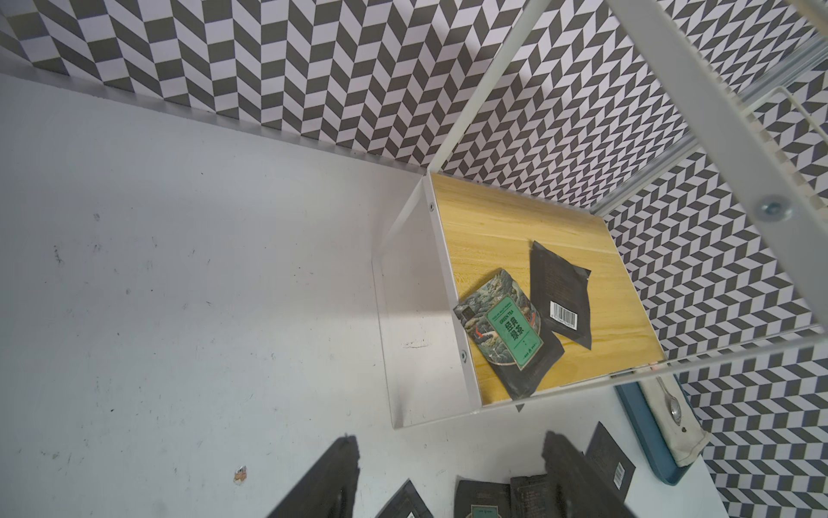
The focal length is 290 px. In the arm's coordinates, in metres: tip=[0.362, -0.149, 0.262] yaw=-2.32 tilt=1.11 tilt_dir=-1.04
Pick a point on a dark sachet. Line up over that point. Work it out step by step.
Dark sachet: at (559, 279)
Spot straight below the gripper: (304, 454)
Error right in the picture: about 0.185 m
Error up in the picture: about 0.139 m
Picture right, in the arm's axes = (cos(yaw), sin(yaw)) = (cos(-2.32), sin(-2.32)) = (-0.681, -0.732)
Picture up, in the arm's axes = (-sin(yaw), cos(yaw)) = (0.732, -0.681)
Move = error right * picture right + error up * picture up = 0.185 * (-0.681, -0.732) + 0.139 * (0.732, -0.681) = (-0.024, -0.230) m
New position = tip + move = (0.362, -0.149) + (-0.024, -0.230) = (0.338, -0.379) m
Distance to move = sqrt((-0.024)^2 + (-0.230)^2) = 0.231 m
Lined up before the move (within 0.02 m)? 0.231 >= 0.02, so no
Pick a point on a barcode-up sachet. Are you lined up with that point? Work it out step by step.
Barcode-up sachet: at (567, 317)
Spot straight below the gripper: (304, 454)
Error right in the picture: about 0.186 m
Error up in the picture: about 0.102 m
Picture right, in the arm's axes = (cos(yaw), sin(yaw)) = (cos(-2.32), sin(-2.32)) = (-0.681, -0.732)
Picture up, in the arm's axes = (-sin(yaw), cos(yaw)) = (0.732, -0.681)
Move = error right * picture right + error up * picture up = 0.186 * (-0.681, -0.732) + 0.102 * (0.732, -0.681) = (-0.052, -0.206) m
New position = tip + move = (0.362, -0.149) + (-0.052, -0.206) = (0.310, -0.355) m
Distance to move = sqrt((-0.052)^2 + (-0.206)^2) = 0.212 m
Lined up (within 0.02 m)? 0.212 >= 0.02, so no
